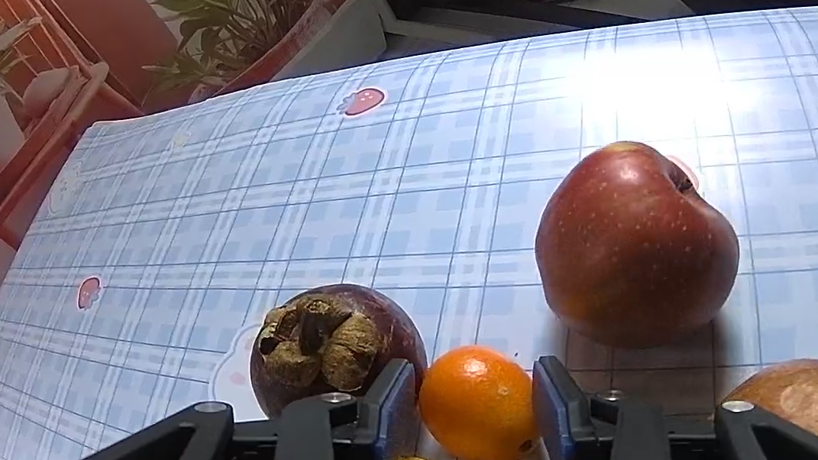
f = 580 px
Operator: Using depth, how far is the red apple seen at column 635, row 260 from the small orange seen at column 474, row 397? Report lengths in mm.
Robot: About 58 mm.
Operator: Let me know whether the red apple seen at column 635, row 260 exceeds 40 mm in width.
Robot: Yep.
Operator: Compute the depth of the small orange seen at column 474, row 397 in camera coordinates. Report lengths in mm.
Robot: About 145 mm.
